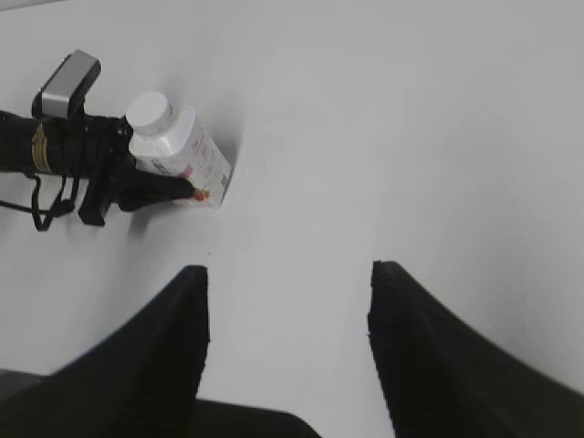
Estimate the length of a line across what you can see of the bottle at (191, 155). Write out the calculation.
True size ≈ 12.5 cm
Opposite edges: (127, 111), (227, 180)
Apparent size = √((227 − 127)² + (180 − 111)²) = 121 px
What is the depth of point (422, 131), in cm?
45.4
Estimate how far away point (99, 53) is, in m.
0.658
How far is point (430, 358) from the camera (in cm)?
7.8
